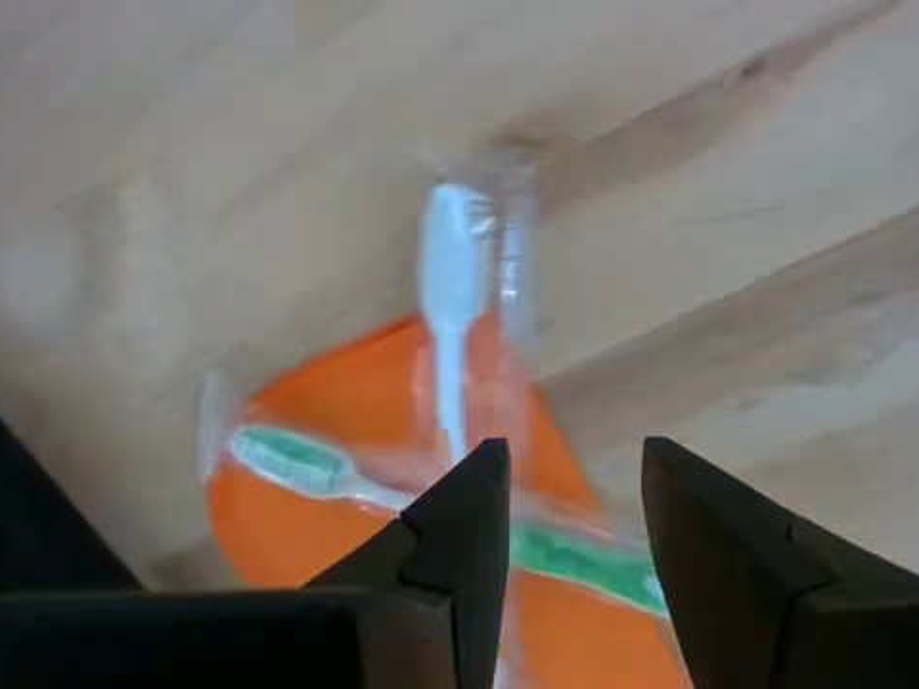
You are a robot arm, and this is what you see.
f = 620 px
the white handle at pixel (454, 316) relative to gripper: 0.02 m left; 0.01 m up; 0.05 m forward
